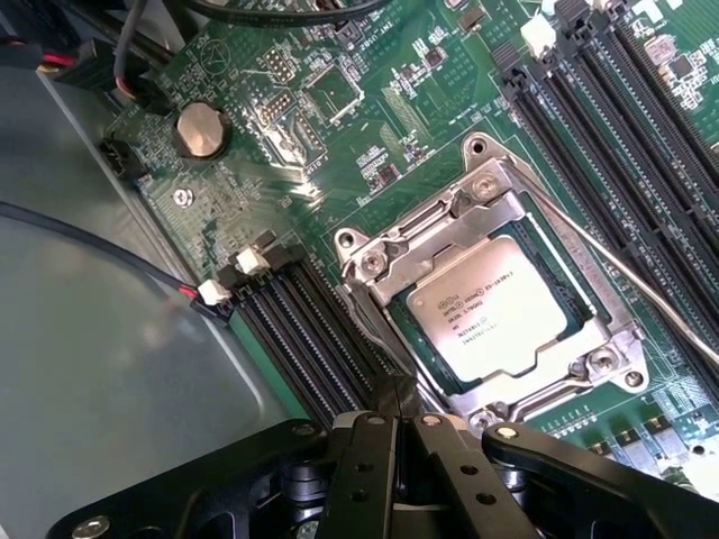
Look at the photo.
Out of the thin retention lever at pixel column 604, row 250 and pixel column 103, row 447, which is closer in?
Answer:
pixel column 103, row 447
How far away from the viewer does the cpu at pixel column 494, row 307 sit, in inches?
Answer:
5.9
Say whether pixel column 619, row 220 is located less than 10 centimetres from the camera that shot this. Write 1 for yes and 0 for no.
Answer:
0
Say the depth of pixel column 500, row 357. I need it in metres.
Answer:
0.152
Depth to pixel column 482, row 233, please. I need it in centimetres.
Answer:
14.6
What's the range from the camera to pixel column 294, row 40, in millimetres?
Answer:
158
